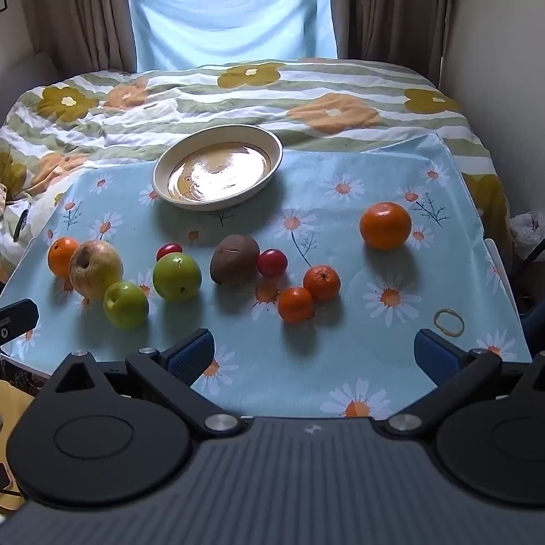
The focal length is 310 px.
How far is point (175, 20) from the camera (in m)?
1.207
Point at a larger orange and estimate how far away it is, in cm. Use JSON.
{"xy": [385, 225], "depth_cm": 34.1}
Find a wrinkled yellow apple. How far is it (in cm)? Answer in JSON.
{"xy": [95, 268], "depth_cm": 28.9}
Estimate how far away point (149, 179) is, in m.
0.463
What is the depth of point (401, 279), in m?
0.346
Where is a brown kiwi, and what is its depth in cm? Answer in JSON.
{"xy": [234, 259], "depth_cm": 32.5}
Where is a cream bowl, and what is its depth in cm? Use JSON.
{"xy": [275, 144], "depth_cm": 45.5}
